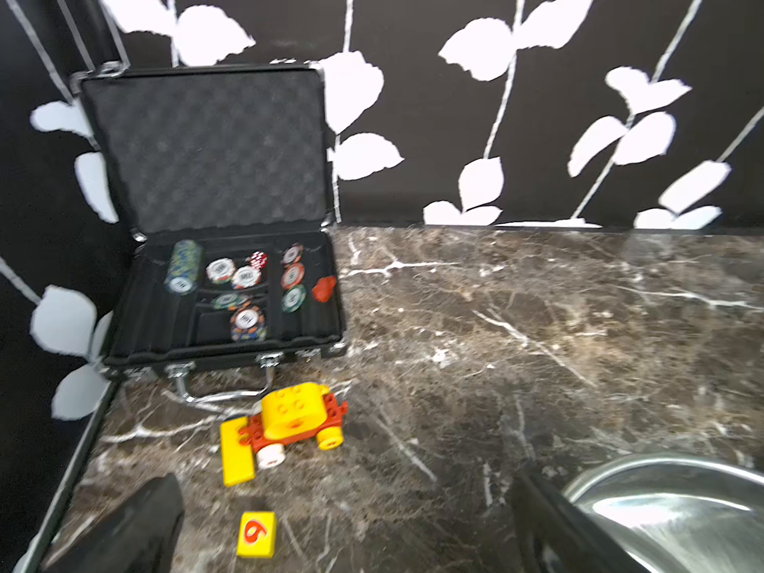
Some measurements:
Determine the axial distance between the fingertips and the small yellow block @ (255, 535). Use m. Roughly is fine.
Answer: 0.12 metres
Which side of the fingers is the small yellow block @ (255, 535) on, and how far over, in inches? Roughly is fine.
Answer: left: 3 inches
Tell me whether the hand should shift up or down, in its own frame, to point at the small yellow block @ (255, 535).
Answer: down
